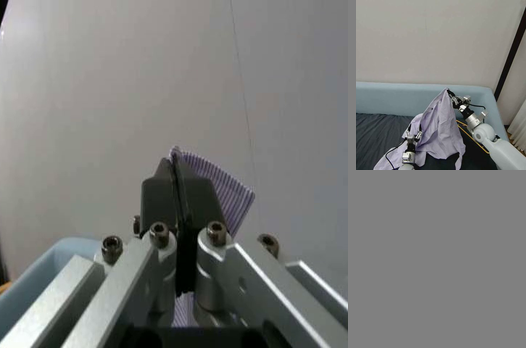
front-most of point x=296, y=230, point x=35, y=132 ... Point x=296, y=230
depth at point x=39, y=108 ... 1490mm
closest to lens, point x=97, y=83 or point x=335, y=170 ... Point x=335, y=170
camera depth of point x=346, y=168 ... 474mm
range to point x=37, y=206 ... 1708mm
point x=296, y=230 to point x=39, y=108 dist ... 1563mm
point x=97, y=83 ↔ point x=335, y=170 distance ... 887mm
